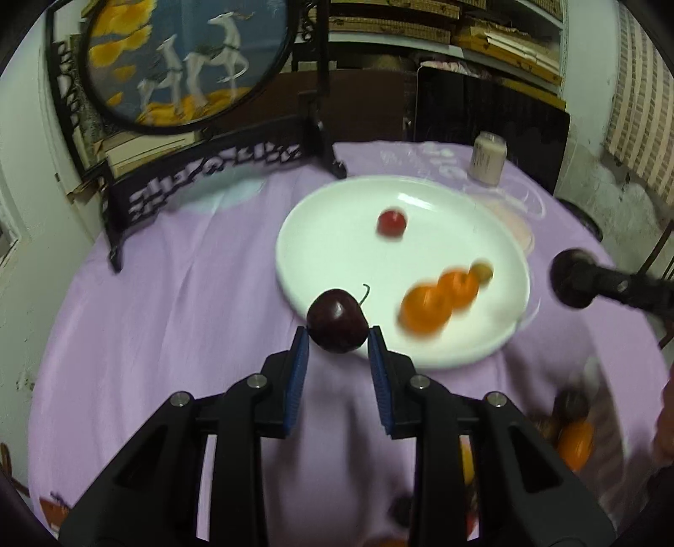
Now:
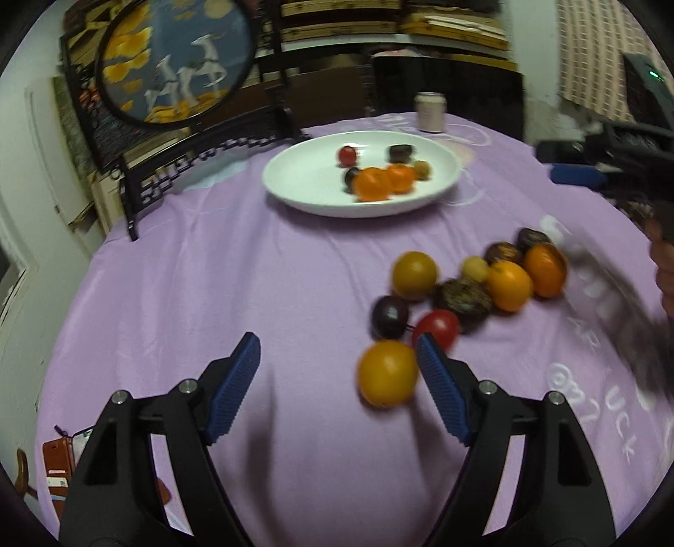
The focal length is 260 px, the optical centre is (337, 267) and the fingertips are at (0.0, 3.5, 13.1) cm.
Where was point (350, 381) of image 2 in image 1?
out of view
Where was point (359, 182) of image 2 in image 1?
[410, 305]
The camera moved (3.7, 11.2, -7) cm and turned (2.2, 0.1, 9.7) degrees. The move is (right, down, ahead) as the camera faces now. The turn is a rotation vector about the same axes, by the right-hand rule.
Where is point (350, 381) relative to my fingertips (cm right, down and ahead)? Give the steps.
In image 1: out of view, so can't triangulate
Depth by eye ≈ 14.8 cm
Right of the camera ≈ 0.8 cm
Down from the camera ≈ 7.0 cm
From the fingertips = (right, down, depth) - fingertips = (0.8, 7.0, 14.8) - (0.0, 3.5, 13.1) = (0.8, 3.5, 1.7) cm
Between the fingers? no
